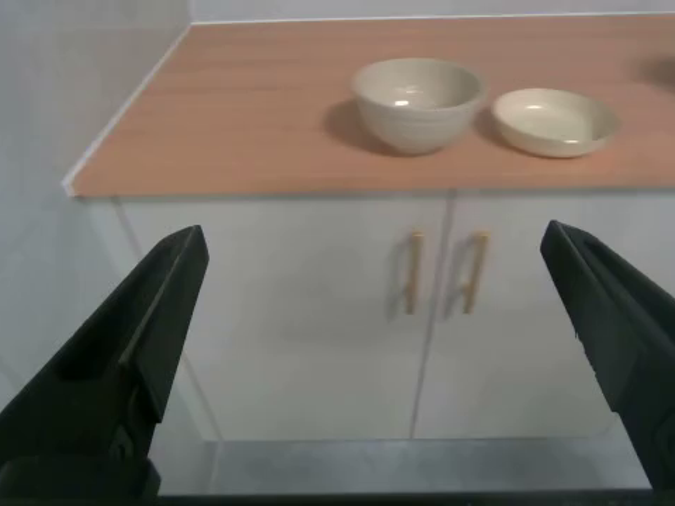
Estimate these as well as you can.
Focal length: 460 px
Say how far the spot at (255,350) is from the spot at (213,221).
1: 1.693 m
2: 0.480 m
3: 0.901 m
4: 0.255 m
4: 0.255 m
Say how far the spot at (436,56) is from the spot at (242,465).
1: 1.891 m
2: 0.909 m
2: 0.909 m
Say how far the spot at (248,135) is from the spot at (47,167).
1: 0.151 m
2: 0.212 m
2: 0.212 m
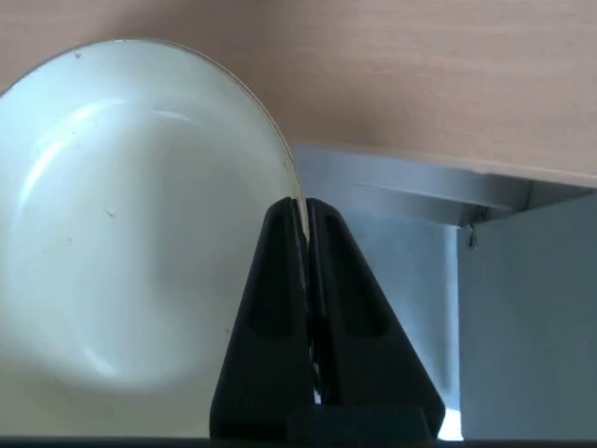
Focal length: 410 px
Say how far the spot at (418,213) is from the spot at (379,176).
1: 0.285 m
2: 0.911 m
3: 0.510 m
1: 0.285 m
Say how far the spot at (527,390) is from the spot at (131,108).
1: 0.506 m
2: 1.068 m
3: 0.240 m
1: 0.506 m
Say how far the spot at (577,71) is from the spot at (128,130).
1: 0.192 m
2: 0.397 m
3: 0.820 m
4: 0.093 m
1: 0.192 m
